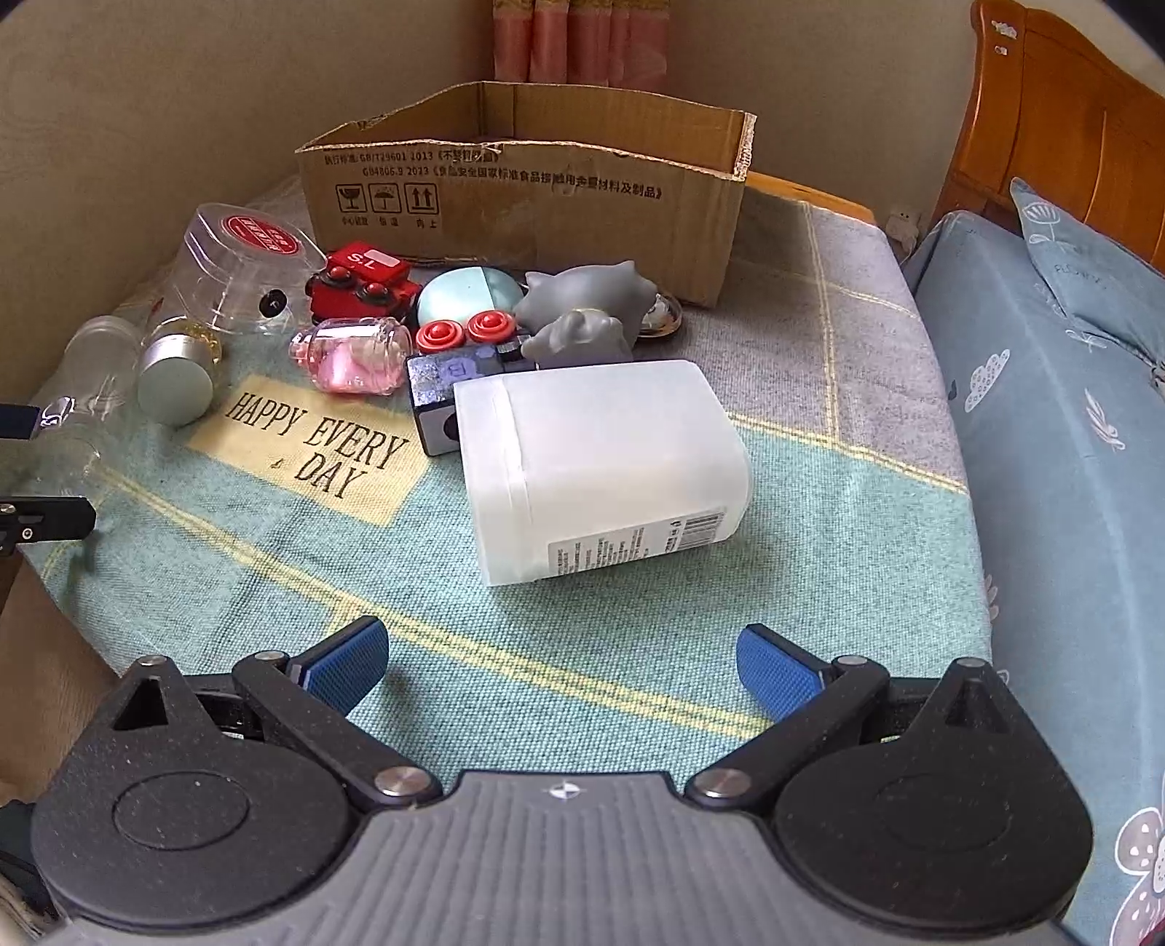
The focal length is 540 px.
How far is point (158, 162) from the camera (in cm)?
28.1
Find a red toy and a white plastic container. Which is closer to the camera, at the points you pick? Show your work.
Red toy: pixel (359, 287), depth ≈ 22.0 cm
White plastic container: pixel (603, 466), depth ≈ 15.0 cm
Compare the depths: 15.0 < 22.0
Closer to the camera: white plastic container
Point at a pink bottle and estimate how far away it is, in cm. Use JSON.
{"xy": [351, 362], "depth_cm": 20.5}
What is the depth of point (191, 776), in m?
0.05
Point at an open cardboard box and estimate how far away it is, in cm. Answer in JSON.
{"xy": [526, 191], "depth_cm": 23.6}
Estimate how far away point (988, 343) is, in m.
0.64
